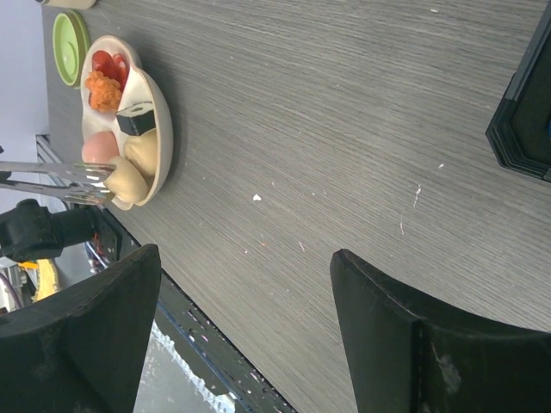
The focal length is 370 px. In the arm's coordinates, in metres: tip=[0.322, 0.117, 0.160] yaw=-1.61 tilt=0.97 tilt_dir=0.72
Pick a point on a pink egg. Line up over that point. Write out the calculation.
Pink egg: pixel (100, 150)
Where the gripper would land: (404, 200)
Gap right in the picture ≈ -0.363 m
Gap up in the picture ≈ 0.018 m
Picture right, in the arm's axes = (cos(yaw), sin(yaw)) = (cos(-1.61), sin(-1.61)) = (-0.039, -0.999)
Picture up, in the arm's axes = (-sin(yaw), cos(yaw)) = (0.999, -0.039)
Move = gap right × picture right + gap up × picture up = -0.363 × (-0.039, -0.999) + 0.018 × (0.999, -0.039) = (0.032, 0.362) m
New position = tip + move = (0.322, 0.117) + (0.032, 0.362) = (0.354, 0.479) m
Distance to move = √(0.032² + 0.362²) = 0.363 m
Already lined up (within 0.02 m)? 0.363 ≥ 0.02, so no
